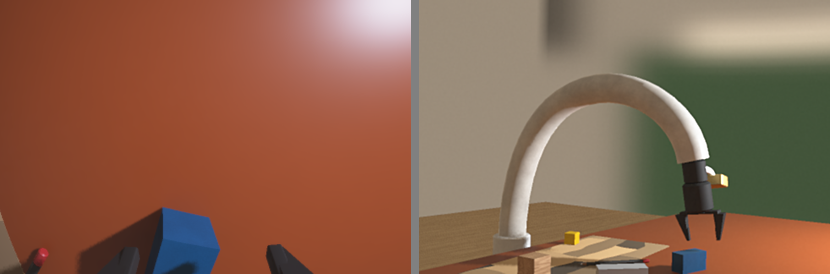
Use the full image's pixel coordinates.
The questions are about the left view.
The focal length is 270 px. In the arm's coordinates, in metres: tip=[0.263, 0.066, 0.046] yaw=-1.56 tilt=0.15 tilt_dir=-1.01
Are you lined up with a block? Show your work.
Block: at (178, 267)
Spot straight below the gripper: (190, 203)
Gap right in the picture ≈ -0.011 m
Gap up in the picture ≈ -0.022 m
Picture right, in the arm's axes = (cos(yaw), sin(yaw)) = (cos(-1.56), sin(-1.56)) = (0.011, -1.000)
Picture up, in the arm's axes = (-sin(yaw), cos(yaw)) = (1.000, 0.011)
Move = gap right × picture right + gap up × picture up = -0.011 × (0.011, -1.000) + (-0.022) × (1.000, 0.011) = (-0.022, 0.011) m
Goal = tip + move = (0.263, 0.066) + (-0.022, 0.011) = (0.241, 0.077) m
Distance to move = √((-0.022)² + 0.011²) = 0.025 m
Lined up (within 0.02 m)? 0.025 ≥ 0.02, so no
